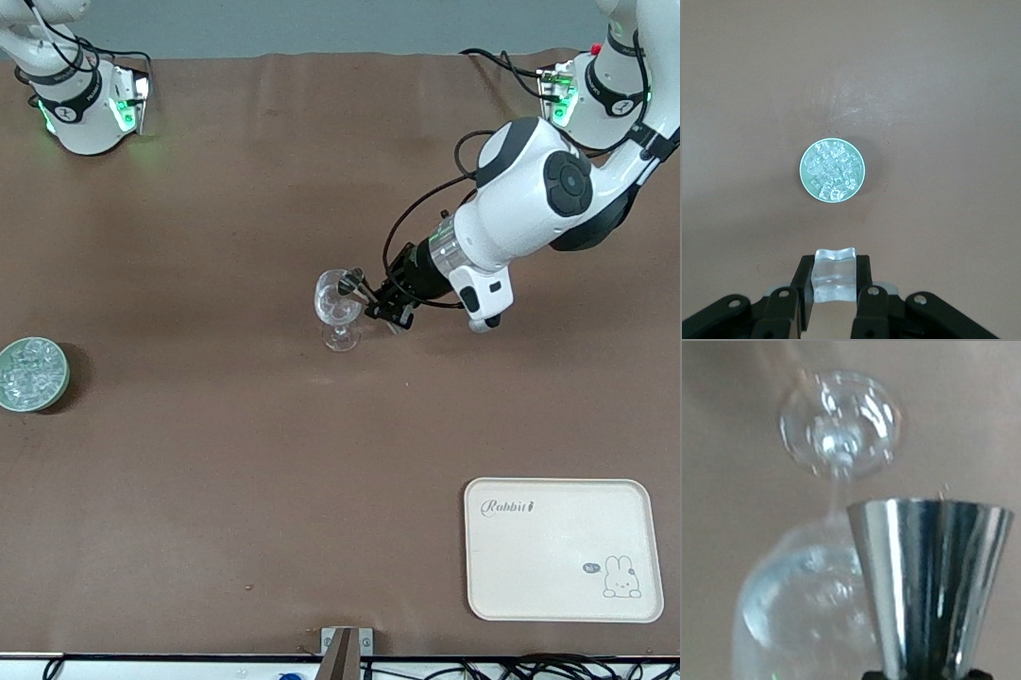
Depth of the steel jigger located at <926, 587> from the viewer?
a: 28 cm b: 13 cm
b
Estimate the distance between the camera and the surface at <746, 463>.
a: 76 cm b: 151 cm c: 38 cm
c
Give the depth of the surface at <1002, 347> relative to the camera.
a: 153 cm b: 70 cm c: 32 cm d: 331 cm
c
Judging from the image, how far is the surface at <791, 592> from the surface at <933, 621>?
a: 57 cm b: 6 cm c: 27 cm d: 12 cm
d
Pick the farther one: the surface at <933, 621> or the surface at <791, 592>.
a: the surface at <933, 621> b: the surface at <791, 592>
b
Tell me how far into the scene the surface at <893, 597> sits, measured from the camera.
a: 29 cm b: 14 cm c: 63 cm
b
is the camera less than 5 cm away from the surface at <911, 568>
a: Yes b: No
b
How far into the scene is the surface at <830, 656>, counting from the camera?
a: 24 cm b: 17 cm c: 11 cm d: 8 cm
a
